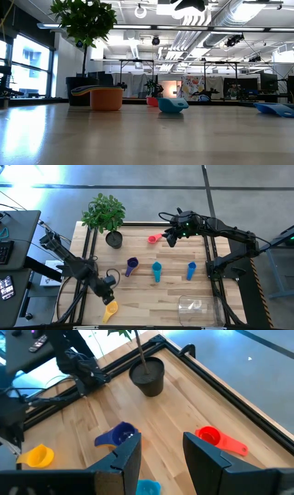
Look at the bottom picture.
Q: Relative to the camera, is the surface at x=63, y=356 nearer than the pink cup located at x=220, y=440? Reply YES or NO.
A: NO
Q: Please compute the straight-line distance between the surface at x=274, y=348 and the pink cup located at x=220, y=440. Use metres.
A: approx 1.814 m
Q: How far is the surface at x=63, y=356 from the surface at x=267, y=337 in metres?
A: Estimated: 2.102 m.
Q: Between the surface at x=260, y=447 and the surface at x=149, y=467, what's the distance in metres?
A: 0.302 m or so.
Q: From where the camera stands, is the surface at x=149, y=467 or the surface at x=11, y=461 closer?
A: The surface at x=149, y=467, I think.
